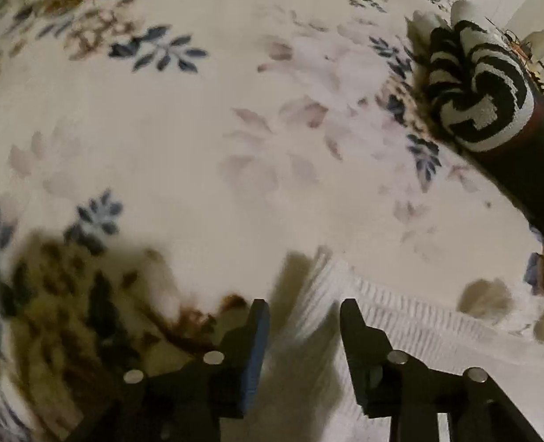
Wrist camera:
Q1. From this vantage point, how far off is point <364, 278>? Answer in centimeters. Digits only.
A1. 15

Q2. I'm trying to figure out if point <235, 332> or point <173, 116> is closer to the camera. Which?
A2. point <235, 332>

Q3. Which one is more in the foreground, point <471, 236> or point <105, 151>?
A3. point <105, 151>

Q4. How far is point <235, 332> away from point <364, 278>? Answer in centimeters. Digits only.
A4. 9

Q5. In this image, is point <372, 253> over 10 cm away from the camera? Return a boolean.
A5. true

Q6. Report the depth value at point <486, 324>. Answer in centimeters. Digits only.
A6. 14

